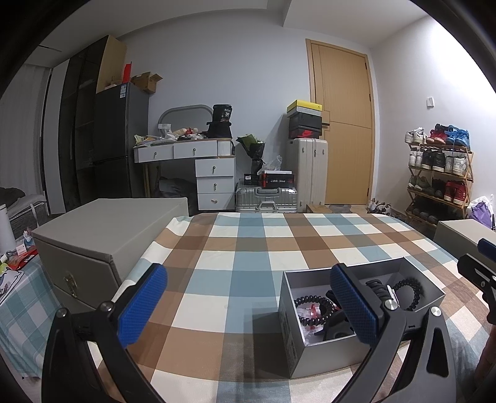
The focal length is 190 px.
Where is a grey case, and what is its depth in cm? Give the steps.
Position in the image: (252, 199)
Edge pixels: (235, 195), (297, 196)
Size in pixels = √((297 - 235)² + (196 - 195)²) = 62 px
Actual size ≈ 46.7 cm
Distance from the camera = focal length × actual size / size in pixels = 190 × 46.7 / 62 = 143.1 cm
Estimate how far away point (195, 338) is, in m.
0.17
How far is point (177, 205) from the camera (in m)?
0.49
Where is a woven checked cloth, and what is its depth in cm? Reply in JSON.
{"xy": [210, 340], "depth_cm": 16.8}
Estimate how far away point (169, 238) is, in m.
0.39
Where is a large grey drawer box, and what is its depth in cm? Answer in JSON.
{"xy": [93, 245], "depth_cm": 25.6}
